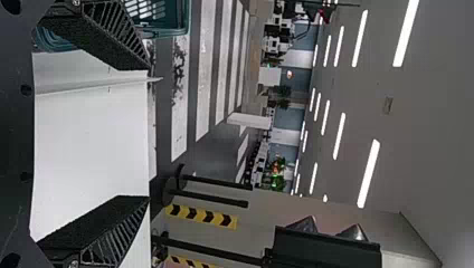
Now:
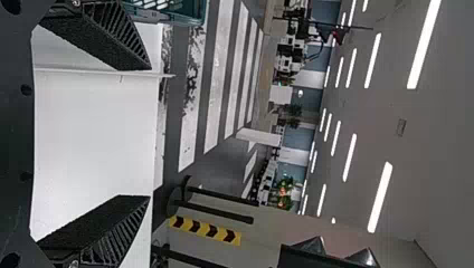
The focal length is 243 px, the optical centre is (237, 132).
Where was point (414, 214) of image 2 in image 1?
[400, 189]
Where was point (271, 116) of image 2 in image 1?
[260, 99]
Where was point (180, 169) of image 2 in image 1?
[173, 158]
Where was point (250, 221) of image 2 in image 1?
[245, 205]
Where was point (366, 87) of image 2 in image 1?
[353, 66]
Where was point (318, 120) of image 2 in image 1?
[307, 99]
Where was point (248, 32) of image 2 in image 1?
[234, 15]
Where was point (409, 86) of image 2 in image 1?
[395, 64]
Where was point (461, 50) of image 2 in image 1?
[444, 27]
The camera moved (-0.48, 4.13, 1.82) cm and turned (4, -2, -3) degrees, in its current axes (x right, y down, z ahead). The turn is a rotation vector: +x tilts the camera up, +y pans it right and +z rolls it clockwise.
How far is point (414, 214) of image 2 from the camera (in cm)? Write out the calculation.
Match in image 1: (400, 189)
Lens distortion: small
Corrected for the turn = (400, 189) rotated by (-4, 2, 3) degrees = (412, 218)
Shift in y = 218 - 214 = 4 px, too small to triangulate
Depth ≈ 285.1 cm
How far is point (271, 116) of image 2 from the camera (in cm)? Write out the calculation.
Match in image 1: (260, 99)
Lens distortion: small
Corrected for the turn = (260, 99) rotated by (-4, 2, 3) degrees = (270, 118)
Shift in y = 118 - 116 = 2 px, too small to triangulate
Depth ≈ 844.8 cm
